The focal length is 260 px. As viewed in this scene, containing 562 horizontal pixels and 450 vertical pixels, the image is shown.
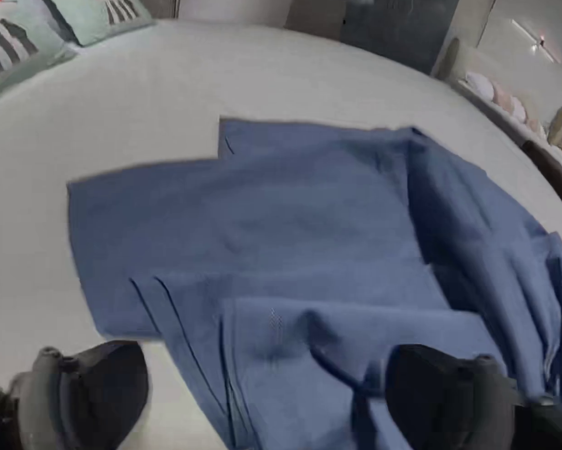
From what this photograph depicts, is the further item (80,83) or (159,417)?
(80,83)

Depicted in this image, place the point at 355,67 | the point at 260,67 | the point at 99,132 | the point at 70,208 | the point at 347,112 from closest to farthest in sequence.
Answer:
1. the point at 70,208
2. the point at 99,132
3. the point at 347,112
4. the point at 260,67
5. the point at 355,67

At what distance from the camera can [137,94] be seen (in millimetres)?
282

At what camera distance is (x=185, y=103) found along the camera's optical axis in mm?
278

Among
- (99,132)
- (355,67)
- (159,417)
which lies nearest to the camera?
(159,417)

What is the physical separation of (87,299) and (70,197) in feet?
0.301

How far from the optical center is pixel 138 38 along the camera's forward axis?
55.4 cm

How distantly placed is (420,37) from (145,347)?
3.268 meters

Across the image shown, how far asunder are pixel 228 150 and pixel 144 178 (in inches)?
3.02

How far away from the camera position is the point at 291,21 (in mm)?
1433

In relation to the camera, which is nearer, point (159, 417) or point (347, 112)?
point (159, 417)

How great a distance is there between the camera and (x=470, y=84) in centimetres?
200.0

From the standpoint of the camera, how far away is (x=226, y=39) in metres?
0.609

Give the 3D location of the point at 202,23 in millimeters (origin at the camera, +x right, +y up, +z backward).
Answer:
(-312, 833, -829)

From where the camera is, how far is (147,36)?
22.89 inches

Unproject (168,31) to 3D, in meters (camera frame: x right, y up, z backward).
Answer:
(-0.361, 0.640, -0.645)

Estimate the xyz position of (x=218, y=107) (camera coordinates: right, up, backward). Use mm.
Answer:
(-72, 139, -281)

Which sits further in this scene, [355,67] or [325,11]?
[325,11]

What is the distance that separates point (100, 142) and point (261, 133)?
6.34 inches

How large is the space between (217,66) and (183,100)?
0.569 ft

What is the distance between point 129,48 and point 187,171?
556 millimetres

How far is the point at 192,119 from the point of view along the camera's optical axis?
25.3 centimetres

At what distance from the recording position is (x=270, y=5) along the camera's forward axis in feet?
6.246
